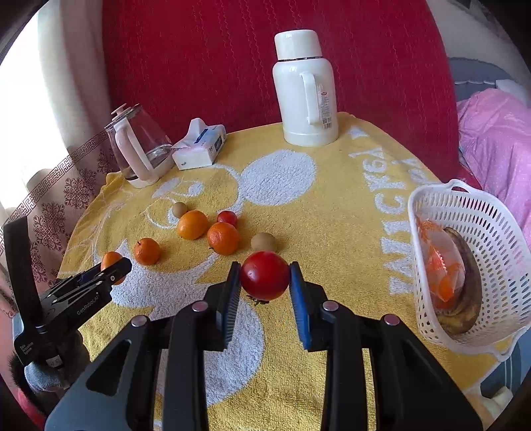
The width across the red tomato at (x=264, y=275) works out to 3 cm.
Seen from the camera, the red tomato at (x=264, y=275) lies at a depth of 11 cm.
